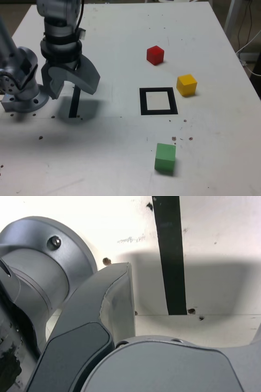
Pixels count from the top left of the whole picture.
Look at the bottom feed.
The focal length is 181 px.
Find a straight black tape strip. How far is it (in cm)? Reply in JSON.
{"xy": [169, 239], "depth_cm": 15.4}
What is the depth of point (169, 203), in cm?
13.8
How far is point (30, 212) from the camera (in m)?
0.165
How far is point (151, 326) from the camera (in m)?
0.219
